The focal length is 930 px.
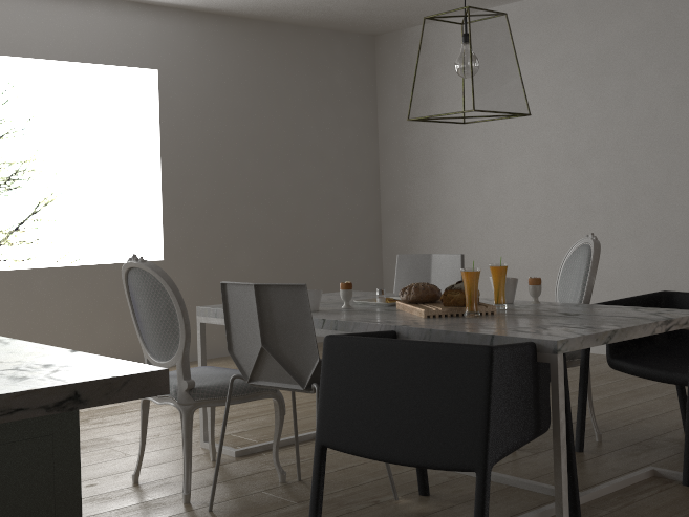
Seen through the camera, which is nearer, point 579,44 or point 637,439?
point 637,439

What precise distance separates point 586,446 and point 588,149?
275 centimetres

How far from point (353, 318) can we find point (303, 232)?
370 cm

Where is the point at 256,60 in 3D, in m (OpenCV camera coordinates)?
(-0.63, -1.42, 6.60)

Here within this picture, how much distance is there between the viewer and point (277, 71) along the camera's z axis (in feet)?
22.1

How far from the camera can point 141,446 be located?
11.1 feet

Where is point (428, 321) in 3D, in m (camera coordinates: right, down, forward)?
(0.28, 0.21, 3.09)

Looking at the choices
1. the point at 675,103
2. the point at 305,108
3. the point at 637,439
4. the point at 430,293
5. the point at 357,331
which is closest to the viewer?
the point at 357,331

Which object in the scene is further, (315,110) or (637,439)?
(315,110)

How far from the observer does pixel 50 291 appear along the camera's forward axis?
5.60m

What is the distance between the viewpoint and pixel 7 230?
5.83 m

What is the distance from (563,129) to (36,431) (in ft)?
17.2

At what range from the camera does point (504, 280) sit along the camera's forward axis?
3370 mm

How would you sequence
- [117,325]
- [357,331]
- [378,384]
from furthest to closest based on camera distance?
[117,325] > [357,331] > [378,384]

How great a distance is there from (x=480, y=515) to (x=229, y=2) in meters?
4.48

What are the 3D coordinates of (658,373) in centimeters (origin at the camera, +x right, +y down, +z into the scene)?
(116, 42, 348)

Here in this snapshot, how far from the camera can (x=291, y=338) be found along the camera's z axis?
9.41 ft

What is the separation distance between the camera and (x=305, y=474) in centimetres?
344

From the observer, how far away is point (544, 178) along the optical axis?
20.5 ft

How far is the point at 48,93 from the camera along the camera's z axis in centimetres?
598

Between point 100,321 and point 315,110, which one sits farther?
point 315,110

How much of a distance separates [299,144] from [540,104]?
1.78 metres

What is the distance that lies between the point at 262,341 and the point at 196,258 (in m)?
3.47
